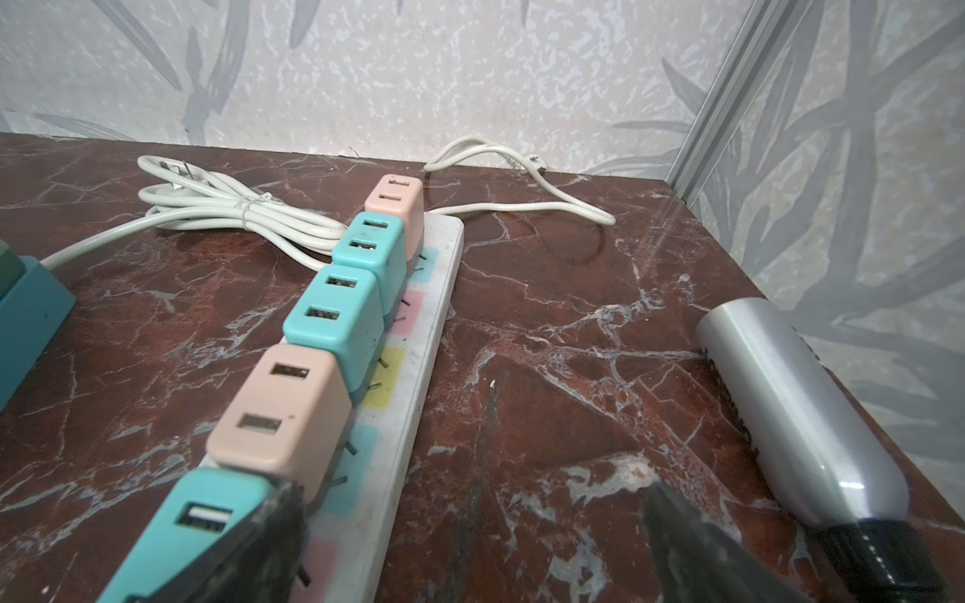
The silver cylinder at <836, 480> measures 51 mm across.
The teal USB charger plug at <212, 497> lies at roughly 89 mm from the camera.
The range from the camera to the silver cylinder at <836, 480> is 150 mm.
